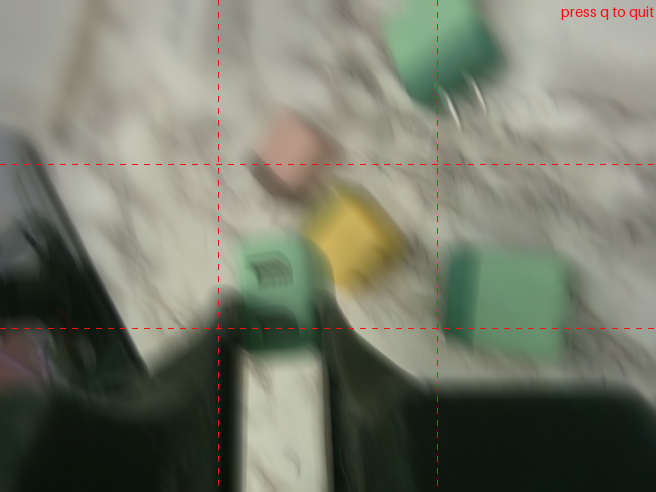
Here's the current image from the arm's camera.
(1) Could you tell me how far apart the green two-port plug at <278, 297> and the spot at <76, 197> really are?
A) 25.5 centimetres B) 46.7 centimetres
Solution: B)
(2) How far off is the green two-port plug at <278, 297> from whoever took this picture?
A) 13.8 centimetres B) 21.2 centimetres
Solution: A)
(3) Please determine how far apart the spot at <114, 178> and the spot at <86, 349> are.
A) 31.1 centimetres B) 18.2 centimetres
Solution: B)
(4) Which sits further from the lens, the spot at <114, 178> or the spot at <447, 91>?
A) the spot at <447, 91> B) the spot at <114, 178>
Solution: B)
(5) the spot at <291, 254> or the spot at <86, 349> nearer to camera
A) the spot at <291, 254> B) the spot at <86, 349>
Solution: A)
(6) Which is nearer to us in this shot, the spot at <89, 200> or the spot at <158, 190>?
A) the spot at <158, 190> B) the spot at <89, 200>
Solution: A)
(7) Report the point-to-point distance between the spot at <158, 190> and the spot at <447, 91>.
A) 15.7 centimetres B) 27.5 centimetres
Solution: B)
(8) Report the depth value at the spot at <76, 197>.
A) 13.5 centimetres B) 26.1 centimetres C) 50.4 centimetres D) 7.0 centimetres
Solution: C)
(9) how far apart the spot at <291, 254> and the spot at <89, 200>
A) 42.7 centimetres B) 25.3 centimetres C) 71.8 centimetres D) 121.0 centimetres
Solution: A)
